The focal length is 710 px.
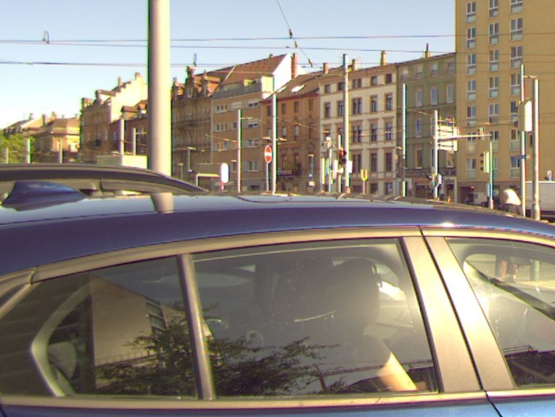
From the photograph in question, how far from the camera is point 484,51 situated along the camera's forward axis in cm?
7201

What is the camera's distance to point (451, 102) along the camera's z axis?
249 feet

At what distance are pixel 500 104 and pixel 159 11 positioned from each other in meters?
66.5

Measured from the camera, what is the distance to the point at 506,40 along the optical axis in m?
69.7

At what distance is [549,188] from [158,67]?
35.6 meters

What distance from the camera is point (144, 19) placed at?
8.90 m

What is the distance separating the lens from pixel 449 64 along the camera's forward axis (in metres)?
76.3

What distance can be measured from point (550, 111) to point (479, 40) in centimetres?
1166

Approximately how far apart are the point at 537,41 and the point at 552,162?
11764mm

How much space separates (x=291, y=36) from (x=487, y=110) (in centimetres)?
5671

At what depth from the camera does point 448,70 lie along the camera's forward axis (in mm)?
76239

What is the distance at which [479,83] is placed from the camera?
2855 inches

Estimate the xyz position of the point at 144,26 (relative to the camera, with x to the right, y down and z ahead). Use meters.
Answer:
(-1.52, -2.06, 8.91)

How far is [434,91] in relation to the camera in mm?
77709

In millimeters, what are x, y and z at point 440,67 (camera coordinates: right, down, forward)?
(17928, -14924, 77207)

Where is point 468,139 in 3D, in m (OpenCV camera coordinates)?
(20.35, -7.03, 74.31)

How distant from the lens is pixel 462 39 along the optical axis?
244ft

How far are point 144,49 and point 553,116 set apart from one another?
6321cm
